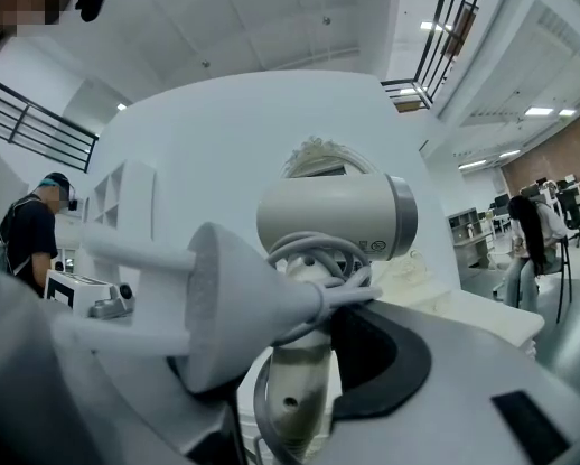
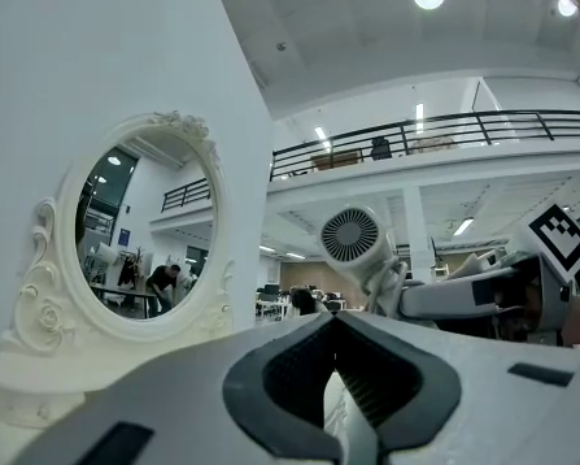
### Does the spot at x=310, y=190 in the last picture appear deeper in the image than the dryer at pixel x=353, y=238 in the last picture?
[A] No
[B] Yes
B

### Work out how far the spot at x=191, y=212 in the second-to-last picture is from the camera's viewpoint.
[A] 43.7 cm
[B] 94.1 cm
B

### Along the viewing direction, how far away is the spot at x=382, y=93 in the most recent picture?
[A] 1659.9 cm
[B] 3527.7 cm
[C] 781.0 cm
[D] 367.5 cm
D

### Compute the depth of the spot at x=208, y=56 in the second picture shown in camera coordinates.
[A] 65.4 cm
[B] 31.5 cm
A

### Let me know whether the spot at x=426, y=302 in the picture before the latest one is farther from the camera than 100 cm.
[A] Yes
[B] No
B

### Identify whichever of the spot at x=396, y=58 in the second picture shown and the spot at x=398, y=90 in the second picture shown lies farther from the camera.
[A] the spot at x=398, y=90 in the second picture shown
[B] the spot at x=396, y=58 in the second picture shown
A

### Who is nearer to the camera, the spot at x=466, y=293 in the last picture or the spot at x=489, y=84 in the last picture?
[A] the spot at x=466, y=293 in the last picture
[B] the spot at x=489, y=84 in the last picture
A

